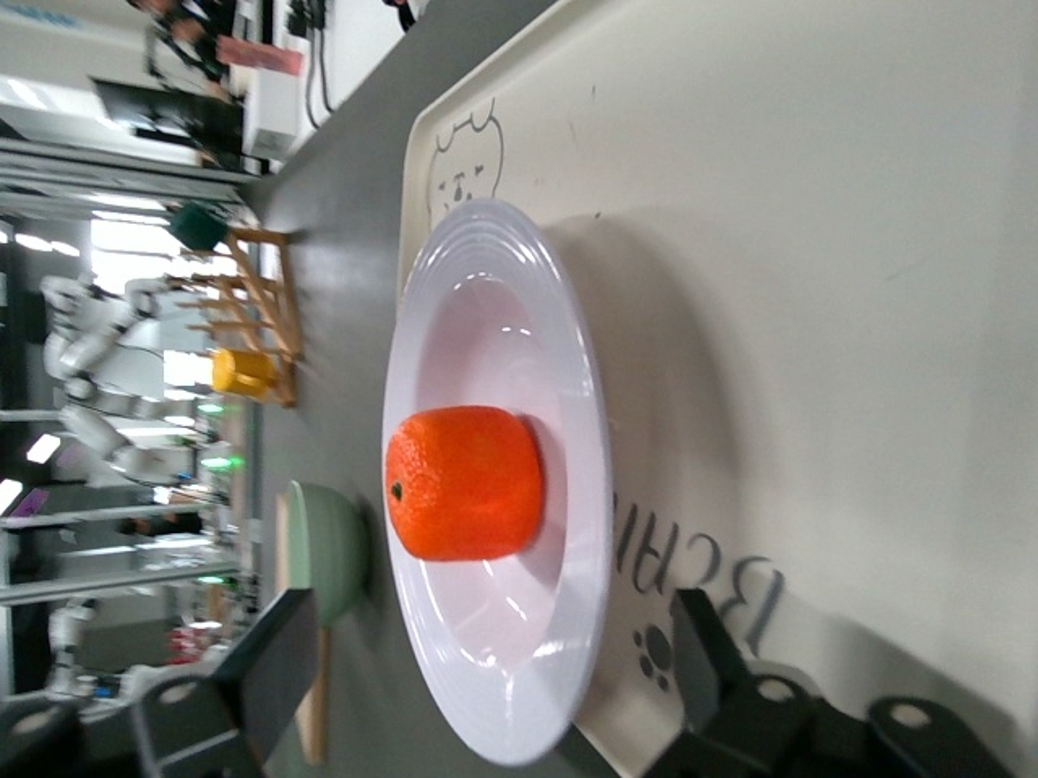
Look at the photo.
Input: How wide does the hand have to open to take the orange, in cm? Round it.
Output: 6 cm.
